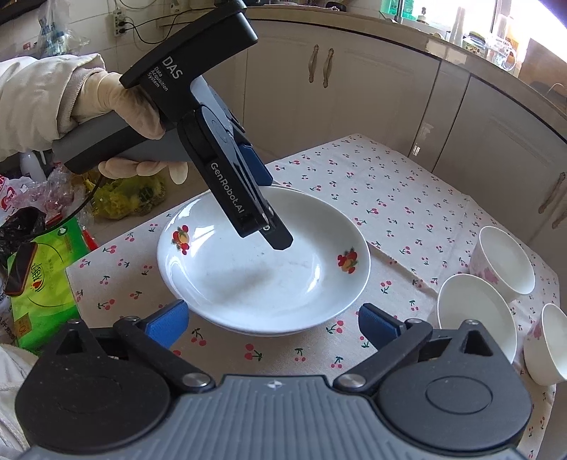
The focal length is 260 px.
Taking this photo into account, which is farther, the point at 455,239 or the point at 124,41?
the point at 124,41

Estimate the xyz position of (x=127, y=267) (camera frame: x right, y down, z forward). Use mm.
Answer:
(-157, 26, 250)

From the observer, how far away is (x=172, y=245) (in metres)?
0.20

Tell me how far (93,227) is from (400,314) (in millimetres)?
1176

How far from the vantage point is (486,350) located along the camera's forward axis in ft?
0.20

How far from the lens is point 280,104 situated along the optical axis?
3.050ft

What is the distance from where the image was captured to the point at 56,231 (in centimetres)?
53.8

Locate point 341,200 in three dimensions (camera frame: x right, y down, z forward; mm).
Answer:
(93, -59, 356)

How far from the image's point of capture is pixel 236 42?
116mm

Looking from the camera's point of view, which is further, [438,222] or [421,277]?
[438,222]

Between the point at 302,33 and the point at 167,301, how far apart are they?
911 millimetres

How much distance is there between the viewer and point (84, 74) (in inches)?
5.26

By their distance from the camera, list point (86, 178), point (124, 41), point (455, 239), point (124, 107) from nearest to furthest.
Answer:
point (124, 107) → point (455, 239) → point (86, 178) → point (124, 41)

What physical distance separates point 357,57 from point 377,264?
688mm

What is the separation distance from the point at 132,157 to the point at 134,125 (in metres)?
0.04

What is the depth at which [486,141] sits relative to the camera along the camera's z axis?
483 mm

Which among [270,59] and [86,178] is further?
[86,178]

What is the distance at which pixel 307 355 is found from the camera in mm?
206

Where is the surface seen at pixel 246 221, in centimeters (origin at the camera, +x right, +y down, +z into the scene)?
(-1.7, -1.3, 15.6)

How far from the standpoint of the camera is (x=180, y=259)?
0.20 meters

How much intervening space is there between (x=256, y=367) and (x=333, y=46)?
2.861 ft

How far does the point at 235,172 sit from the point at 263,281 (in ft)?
0.33

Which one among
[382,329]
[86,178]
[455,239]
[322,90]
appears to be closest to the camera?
[382,329]
